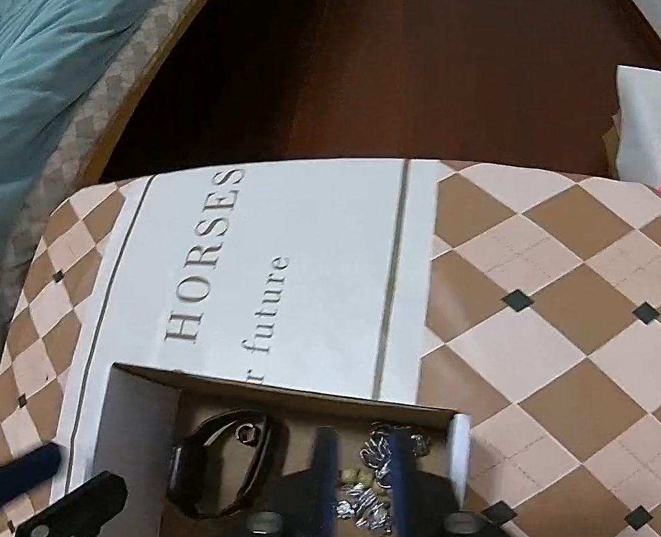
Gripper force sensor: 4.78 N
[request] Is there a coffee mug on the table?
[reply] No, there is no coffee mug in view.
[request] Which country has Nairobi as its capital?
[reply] Kenya
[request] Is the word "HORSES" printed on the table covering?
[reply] Yes, it is.
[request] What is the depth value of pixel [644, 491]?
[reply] 16.0 cm
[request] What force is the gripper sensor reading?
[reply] 4.78 N
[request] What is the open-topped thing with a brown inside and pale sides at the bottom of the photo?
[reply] It is an open box with a few small items in it.
